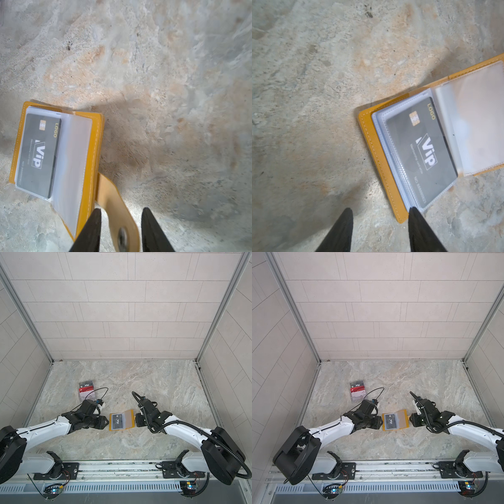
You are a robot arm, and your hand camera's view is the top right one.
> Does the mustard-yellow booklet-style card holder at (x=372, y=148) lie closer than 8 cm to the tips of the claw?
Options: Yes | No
Yes
